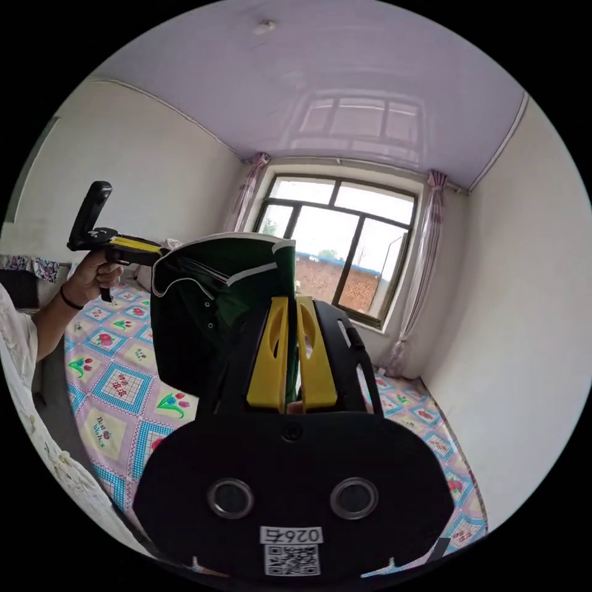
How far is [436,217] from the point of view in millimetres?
1330

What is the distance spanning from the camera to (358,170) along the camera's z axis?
176.2cm

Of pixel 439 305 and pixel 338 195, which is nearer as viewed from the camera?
pixel 439 305

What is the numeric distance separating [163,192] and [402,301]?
3159mm

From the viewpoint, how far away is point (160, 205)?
163.5cm

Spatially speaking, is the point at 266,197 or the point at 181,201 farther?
the point at 266,197

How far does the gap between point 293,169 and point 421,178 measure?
1.781 m

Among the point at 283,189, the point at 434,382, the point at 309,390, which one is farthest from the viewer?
the point at 283,189

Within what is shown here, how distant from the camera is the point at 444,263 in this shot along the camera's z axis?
53.48 inches

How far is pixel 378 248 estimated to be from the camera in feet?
6.286

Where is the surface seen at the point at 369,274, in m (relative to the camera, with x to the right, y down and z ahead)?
(0.887, -0.293, 1.969)

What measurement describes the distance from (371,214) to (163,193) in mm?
2698

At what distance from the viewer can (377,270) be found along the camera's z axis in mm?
1932

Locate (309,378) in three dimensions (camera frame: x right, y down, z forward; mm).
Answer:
(6, 33, 68)

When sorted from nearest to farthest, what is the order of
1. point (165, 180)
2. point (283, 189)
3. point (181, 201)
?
point (165, 180) < point (181, 201) < point (283, 189)

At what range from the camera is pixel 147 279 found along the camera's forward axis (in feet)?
4.985

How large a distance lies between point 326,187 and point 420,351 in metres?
2.396

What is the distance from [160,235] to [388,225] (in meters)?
2.932

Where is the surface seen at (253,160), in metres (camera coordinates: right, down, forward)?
(-0.662, -2.160, 2.162)

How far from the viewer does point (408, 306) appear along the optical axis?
4.947 feet

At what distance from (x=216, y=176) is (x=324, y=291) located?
2390mm

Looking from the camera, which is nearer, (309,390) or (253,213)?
(309,390)

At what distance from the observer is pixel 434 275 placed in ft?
4.598
